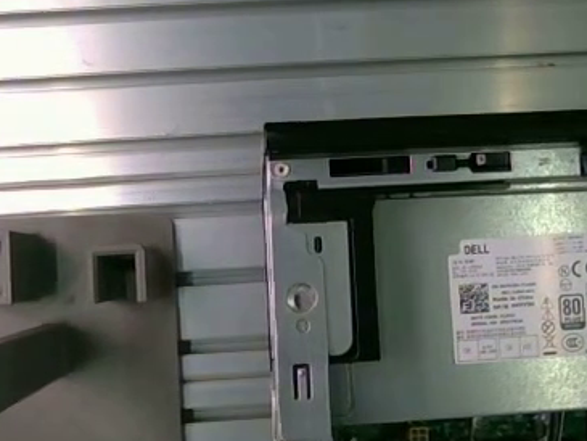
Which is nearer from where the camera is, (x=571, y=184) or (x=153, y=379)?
(x=571, y=184)

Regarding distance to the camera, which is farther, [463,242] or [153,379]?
[153,379]

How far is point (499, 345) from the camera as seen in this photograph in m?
0.219

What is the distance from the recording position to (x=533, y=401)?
219mm

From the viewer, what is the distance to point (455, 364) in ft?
0.714

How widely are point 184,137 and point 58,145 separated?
0.074m

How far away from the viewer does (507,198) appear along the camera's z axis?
221mm

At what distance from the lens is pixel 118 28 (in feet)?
1.247

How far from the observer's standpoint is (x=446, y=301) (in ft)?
0.716

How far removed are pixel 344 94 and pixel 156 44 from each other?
0.116 m

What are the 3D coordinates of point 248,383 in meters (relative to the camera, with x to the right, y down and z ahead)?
(-0.026, 0.096, 0.369)

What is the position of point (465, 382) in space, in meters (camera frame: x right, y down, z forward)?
(0.059, 0.055, 0.218)

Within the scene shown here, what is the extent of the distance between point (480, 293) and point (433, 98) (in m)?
0.195

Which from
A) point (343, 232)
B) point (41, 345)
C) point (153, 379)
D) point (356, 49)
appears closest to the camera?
point (343, 232)

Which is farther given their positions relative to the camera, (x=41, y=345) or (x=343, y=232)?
(x=41, y=345)

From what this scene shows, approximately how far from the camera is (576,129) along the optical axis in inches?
8.33

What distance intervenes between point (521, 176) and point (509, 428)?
7.82 inches

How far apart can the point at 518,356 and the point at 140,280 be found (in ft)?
0.626

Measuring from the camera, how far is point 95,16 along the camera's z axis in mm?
380

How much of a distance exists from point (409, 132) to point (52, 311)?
0.247m

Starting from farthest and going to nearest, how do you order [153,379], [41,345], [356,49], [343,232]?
[356,49]
[153,379]
[41,345]
[343,232]

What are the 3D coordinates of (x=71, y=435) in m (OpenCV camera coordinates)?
(-0.127, 0.123, 0.357)

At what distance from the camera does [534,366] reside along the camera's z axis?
219 mm
